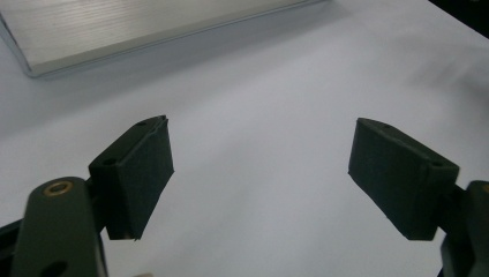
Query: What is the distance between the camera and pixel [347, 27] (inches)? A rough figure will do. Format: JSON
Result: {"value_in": 14}
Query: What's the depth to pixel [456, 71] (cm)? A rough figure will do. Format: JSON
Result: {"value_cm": 36}
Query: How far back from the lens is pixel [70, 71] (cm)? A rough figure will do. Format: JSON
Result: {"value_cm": 21}
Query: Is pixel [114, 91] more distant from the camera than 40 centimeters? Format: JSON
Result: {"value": false}
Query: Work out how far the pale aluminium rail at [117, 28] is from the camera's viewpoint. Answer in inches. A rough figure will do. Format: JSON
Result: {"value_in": 9}
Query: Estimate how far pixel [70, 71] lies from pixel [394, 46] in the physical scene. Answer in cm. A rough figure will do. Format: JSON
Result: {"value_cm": 40}
